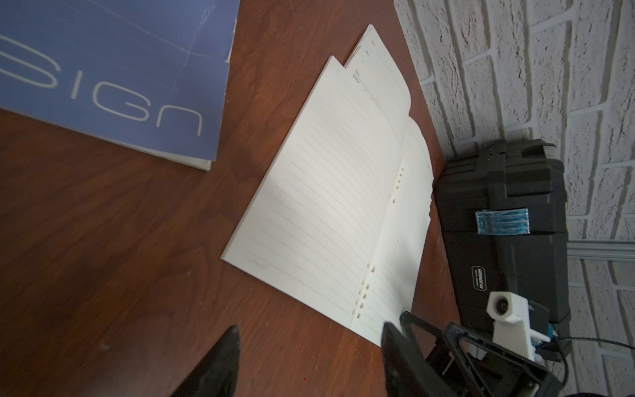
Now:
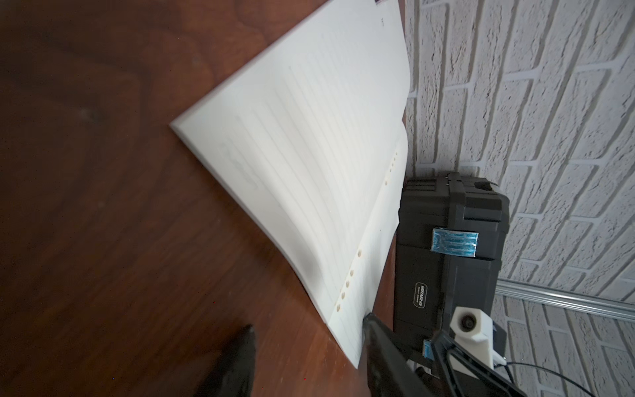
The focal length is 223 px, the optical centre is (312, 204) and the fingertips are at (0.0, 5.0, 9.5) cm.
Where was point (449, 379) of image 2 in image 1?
[464, 362]
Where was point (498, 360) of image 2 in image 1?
[539, 337]
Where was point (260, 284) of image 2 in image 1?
[285, 313]
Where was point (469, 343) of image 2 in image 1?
[507, 325]
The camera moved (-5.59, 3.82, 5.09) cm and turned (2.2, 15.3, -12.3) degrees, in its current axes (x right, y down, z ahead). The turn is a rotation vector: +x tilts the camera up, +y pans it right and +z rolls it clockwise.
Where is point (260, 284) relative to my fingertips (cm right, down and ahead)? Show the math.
Same point in image 1: (285, 313)
Lens distortion: small
With the camera's turn undone = (285, 313) rotated by (-2.2, -15.3, 12.3) degrees = (193, 318)
Disparity in x = 193 - 260 = -67 px
Pixels from centre = 193 - 312 = -119 px
Depth = (focal length * move right - pixels from centre * move ahead) / disparity = (223 * (-5.59) - (-119) * 5.09) / (-67) = (-1246.57 - (-605.71)) / (-67) = -640.86 / (-67) = 9.6 cm
Right of the camera ≈ -2.2 cm
Down from the camera ≈ 3.2 cm
Offset = (right, down, depth) - fingertips = (-2.2, 3.2, 9.6) - (0.0, 5.0, 9.5) = (-2.2, -1.8, 0.1) cm
Between the fingers? maybe
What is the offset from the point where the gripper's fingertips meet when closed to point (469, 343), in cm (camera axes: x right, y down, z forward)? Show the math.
Same point in image 1: (507, 325)
Lens distortion: small
With the camera's turn undone = (507, 325) rotated by (-2.2, -15.3, 12.3) degrees = (398, 345)
Disparity in x = 398 - 469 = -71 px
Pixels from centre = 398 - 312 = 86 px
Depth = (focal length * move right - pixels from centre * move ahead) / disparity = (223 * (-5.59) - 86 * 5.09) / (-71) = (-1246.57 - 437.74) / (-71) = -1684.31 / (-71) = 23.7 cm
Right of the camera ≈ 16.8 cm
Down from the camera ≈ 13.9 cm
Offset = (right, down, depth) - fingertips = (16.8, 13.9, 23.7) - (0.0, 5.0, 9.5) = (16.8, 8.9, 14.2) cm
Between the fingers? no
